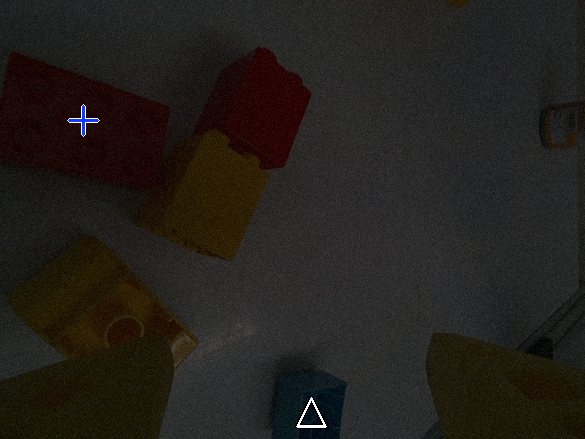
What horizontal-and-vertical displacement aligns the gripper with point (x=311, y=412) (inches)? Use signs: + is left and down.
-0.3, 4.1
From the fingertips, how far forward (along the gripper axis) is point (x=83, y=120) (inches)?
1.9
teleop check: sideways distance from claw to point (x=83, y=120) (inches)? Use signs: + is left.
2.7
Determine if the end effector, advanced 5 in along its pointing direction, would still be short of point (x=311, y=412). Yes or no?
No.
